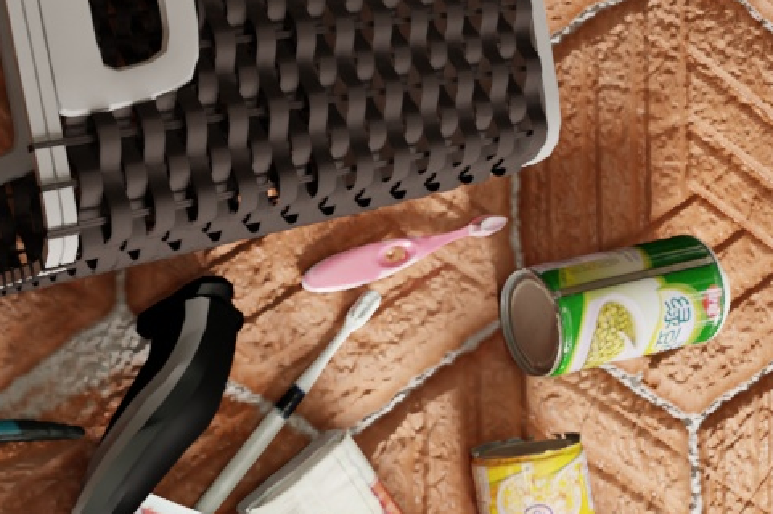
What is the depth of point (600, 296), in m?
0.85
